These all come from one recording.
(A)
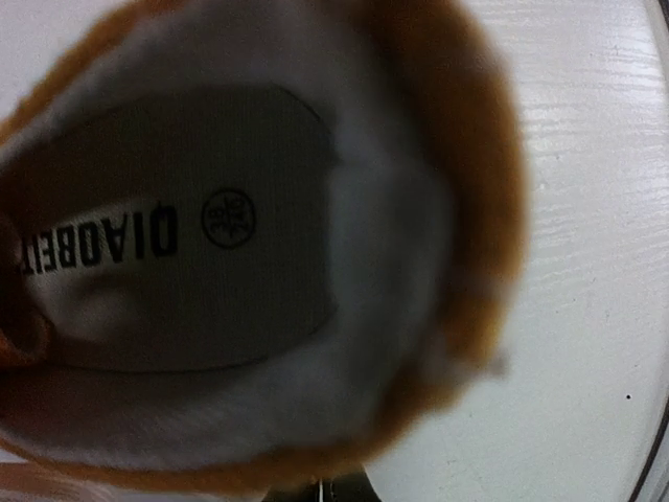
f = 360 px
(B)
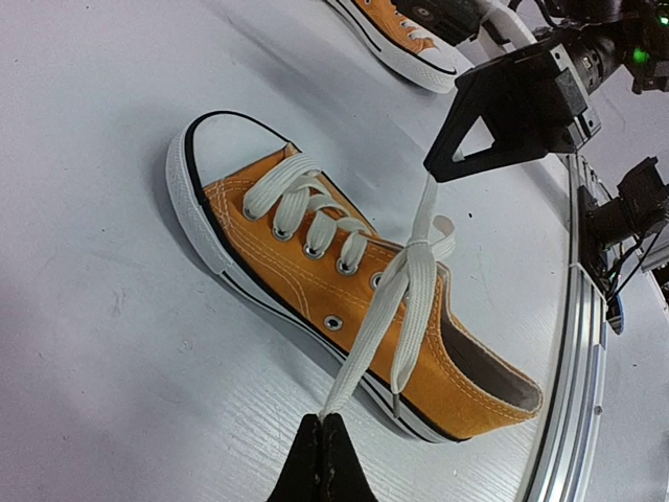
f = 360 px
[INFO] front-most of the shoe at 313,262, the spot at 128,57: The shoe at 313,262
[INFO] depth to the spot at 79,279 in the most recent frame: 150 mm
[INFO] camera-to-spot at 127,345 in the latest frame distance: 150 mm
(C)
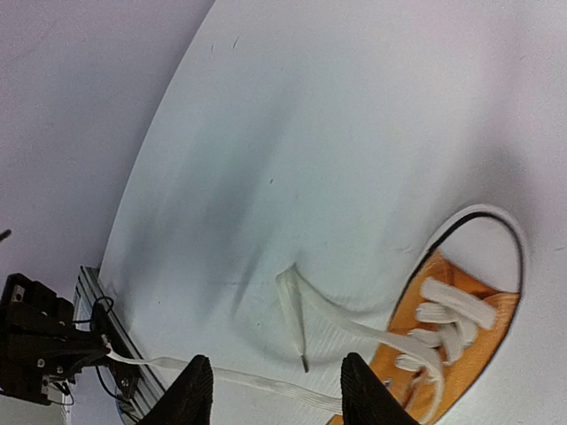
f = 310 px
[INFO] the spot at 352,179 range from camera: 268 mm
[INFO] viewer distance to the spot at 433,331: 158 mm
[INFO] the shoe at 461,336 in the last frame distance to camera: 149 mm
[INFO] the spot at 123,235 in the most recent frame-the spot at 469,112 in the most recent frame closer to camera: The spot at 469,112 in the most recent frame
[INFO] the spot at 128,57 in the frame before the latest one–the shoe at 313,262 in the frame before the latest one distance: 217 mm
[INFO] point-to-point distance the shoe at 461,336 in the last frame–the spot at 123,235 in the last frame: 533 mm
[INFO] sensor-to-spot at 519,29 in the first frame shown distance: 75 mm
